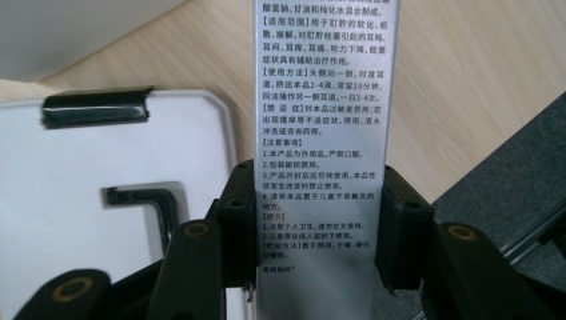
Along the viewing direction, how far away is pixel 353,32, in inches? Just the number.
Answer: 2.9
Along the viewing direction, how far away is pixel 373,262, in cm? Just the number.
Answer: 8.8
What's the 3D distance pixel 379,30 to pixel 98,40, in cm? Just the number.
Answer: 20.3
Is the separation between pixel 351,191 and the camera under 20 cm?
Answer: Yes
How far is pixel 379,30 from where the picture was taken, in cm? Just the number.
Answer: 7.5
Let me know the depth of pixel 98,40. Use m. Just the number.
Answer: 0.199
